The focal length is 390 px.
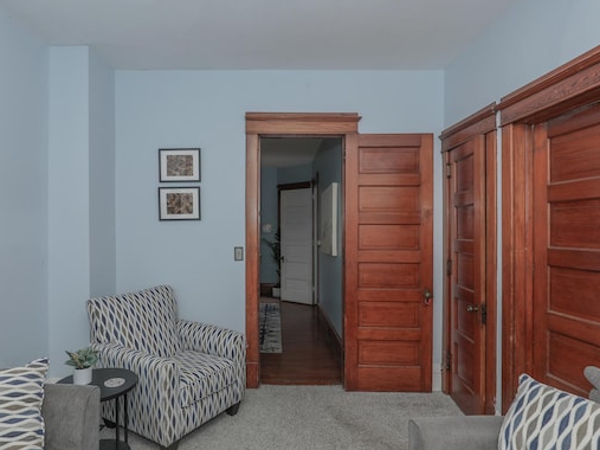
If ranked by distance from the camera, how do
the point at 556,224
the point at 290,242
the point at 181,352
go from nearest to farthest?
1. the point at 556,224
2. the point at 181,352
3. the point at 290,242

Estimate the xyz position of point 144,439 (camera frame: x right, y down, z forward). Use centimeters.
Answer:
(-102, 141, 242)

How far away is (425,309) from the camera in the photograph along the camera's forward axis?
334cm

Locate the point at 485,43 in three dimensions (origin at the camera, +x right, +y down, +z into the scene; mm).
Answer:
(1266, -1241, 2789)

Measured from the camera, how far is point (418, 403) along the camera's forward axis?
3102 millimetres

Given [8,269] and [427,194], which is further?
[427,194]

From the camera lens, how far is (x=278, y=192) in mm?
7815

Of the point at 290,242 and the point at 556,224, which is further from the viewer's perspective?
the point at 290,242

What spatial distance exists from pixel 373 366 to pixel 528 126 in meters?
2.14

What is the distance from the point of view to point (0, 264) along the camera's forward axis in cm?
225

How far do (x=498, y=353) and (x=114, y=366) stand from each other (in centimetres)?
247

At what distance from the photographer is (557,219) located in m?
2.19

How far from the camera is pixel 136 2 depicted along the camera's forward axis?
7.59 ft

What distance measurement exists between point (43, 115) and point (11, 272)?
1155mm

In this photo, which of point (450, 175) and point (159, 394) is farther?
point (450, 175)

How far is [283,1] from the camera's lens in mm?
2351

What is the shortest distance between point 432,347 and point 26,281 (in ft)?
10.4

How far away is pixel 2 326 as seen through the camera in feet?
7.40

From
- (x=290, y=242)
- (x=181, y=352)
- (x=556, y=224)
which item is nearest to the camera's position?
(x=556, y=224)

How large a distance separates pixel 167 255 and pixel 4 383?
1849 mm

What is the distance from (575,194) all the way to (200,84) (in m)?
2.80

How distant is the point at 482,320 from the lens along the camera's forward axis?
267cm

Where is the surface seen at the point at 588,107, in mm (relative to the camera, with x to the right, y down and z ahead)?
(1401, -569, 1999)
